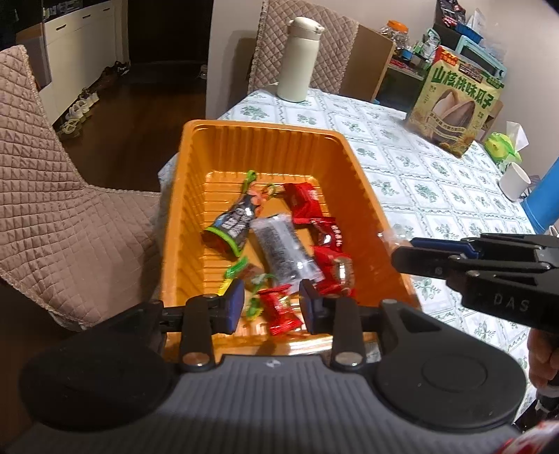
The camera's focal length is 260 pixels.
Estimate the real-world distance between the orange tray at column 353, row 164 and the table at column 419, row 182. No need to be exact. approximately 22 centimetres
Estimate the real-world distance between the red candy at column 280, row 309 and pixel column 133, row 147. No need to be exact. approximately 159 centimetres
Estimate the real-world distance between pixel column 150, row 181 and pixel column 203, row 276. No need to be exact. approximately 121 centimetres
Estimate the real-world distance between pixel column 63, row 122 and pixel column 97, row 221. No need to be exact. approximately 159 centimetres
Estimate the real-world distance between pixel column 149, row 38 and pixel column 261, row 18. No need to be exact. approximately 214 centimetres
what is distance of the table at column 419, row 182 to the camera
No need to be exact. approximately 43 centimetres
